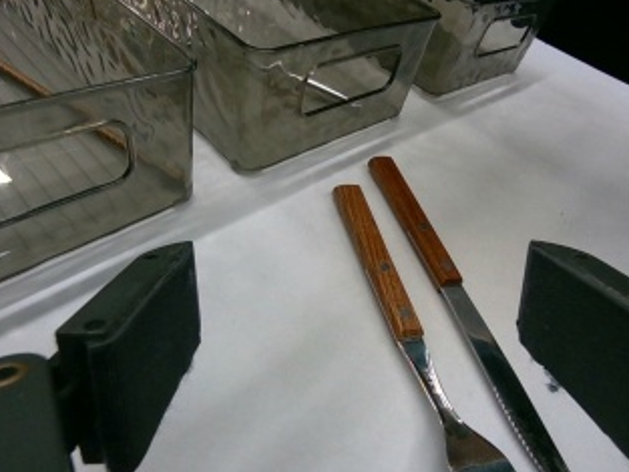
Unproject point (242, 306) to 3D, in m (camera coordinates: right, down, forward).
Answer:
(-0.032, 0.032, 0.197)

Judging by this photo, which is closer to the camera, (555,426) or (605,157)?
(555,426)

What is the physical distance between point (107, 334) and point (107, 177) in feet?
0.610

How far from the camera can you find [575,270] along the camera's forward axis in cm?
8.1

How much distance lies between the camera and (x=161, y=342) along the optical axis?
0.080m

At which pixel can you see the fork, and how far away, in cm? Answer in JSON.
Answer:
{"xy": [396, 316], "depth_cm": 19.6}

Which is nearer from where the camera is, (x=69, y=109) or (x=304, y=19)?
(x=69, y=109)

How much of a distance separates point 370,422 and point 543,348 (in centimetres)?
9.9

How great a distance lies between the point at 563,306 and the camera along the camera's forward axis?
0.083 metres

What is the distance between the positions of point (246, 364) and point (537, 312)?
0.398ft

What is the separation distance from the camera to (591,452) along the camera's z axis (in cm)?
17.9

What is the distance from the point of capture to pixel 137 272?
84 millimetres

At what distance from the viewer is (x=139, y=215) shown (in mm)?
213

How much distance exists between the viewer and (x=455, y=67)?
0.344 metres

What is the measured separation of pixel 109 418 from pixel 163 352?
16mm

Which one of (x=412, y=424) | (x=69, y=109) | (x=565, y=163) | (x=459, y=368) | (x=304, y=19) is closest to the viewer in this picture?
(x=69, y=109)

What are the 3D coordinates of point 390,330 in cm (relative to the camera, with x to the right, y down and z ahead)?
(3.5, 4.3, 19.9)

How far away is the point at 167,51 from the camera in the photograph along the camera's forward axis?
192 mm
